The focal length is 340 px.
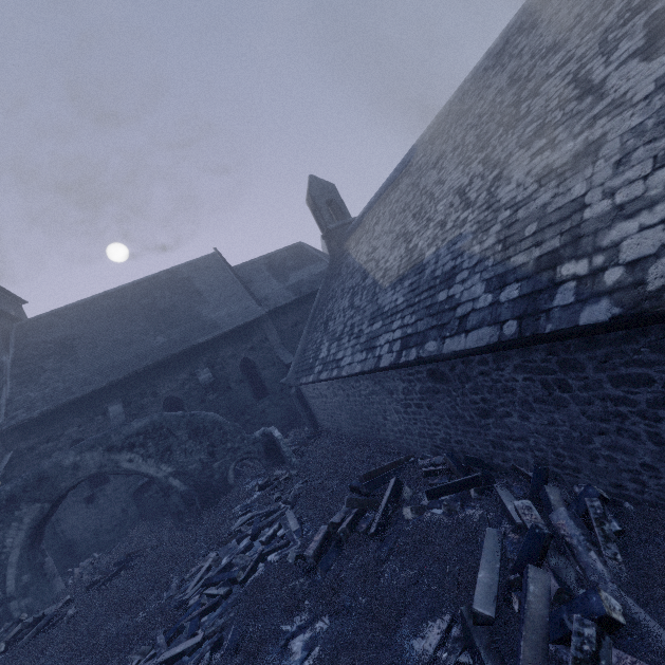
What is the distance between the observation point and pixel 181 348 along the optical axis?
18053mm

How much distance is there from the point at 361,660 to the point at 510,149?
8423mm

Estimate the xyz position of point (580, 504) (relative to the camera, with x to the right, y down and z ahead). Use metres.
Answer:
(3.35, 2.32, 4.58)

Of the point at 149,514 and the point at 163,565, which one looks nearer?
the point at 163,565

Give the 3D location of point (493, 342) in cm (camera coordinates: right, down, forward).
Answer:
(233, 13, 490)

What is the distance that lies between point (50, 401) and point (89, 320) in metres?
5.51

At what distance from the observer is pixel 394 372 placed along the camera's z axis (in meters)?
8.20

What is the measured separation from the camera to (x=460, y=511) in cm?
615

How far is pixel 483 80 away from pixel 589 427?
31.0 ft

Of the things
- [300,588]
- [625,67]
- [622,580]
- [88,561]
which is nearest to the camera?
[622,580]

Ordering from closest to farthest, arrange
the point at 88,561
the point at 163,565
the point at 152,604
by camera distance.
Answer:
the point at 152,604 → the point at 163,565 → the point at 88,561

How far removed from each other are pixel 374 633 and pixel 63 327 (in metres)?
22.3

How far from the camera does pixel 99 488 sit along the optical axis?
1605cm

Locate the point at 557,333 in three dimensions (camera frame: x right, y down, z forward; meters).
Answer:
(2.67, 0.01, 4.01)

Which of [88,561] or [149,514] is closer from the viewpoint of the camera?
[88,561]

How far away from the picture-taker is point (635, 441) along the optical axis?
3.97 metres

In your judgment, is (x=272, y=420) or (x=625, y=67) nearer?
(x=625, y=67)

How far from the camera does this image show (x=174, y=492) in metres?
13.1

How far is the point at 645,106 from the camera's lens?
3989mm

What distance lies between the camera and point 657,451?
3.82 meters

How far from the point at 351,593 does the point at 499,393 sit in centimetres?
411

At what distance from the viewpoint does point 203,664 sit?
5455 mm

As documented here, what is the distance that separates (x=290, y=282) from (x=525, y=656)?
20689mm
